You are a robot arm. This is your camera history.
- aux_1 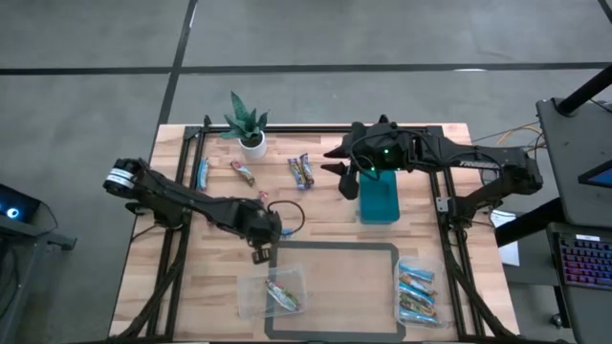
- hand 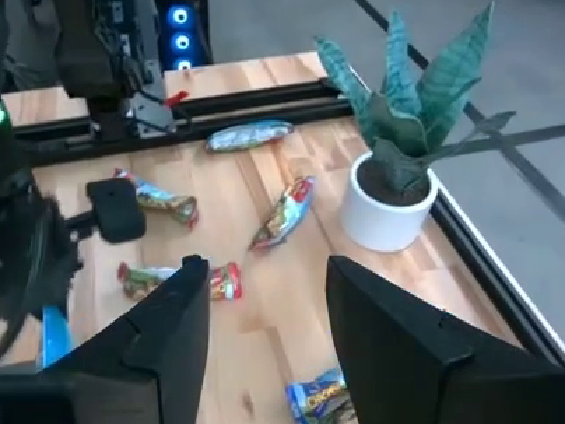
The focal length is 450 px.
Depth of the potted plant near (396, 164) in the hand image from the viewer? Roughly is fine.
44cm.
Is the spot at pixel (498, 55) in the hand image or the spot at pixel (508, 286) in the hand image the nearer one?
The spot at pixel (508, 286) in the hand image.
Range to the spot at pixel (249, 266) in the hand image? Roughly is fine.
51cm.
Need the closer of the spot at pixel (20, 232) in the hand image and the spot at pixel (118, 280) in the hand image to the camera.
The spot at pixel (20, 232) in the hand image.
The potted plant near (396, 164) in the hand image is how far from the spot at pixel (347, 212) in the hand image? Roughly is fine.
11cm.
